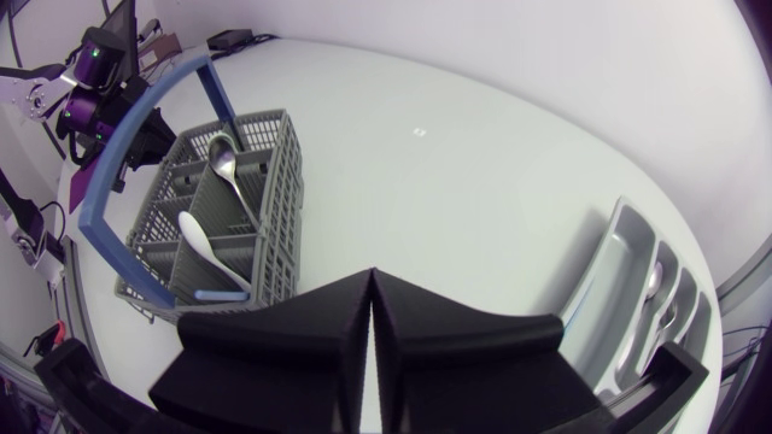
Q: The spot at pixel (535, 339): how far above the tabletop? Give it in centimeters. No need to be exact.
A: Around 23 cm.
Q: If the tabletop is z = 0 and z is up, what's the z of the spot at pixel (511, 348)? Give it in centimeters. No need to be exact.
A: Around 23 cm.
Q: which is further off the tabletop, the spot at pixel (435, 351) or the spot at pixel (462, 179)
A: The spot at pixel (435, 351).
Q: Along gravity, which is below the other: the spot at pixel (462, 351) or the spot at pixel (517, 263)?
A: The spot at pixel (517, 263).
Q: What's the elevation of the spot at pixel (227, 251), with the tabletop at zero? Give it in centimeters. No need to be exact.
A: Around 9 cm.
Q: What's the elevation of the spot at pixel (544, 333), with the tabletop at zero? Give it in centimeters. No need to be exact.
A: Around 23 cm.
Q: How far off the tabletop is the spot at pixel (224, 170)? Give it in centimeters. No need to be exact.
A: Around 11 cm.
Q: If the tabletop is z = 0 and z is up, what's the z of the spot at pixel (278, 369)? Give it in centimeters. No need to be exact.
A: Around 22 cm.
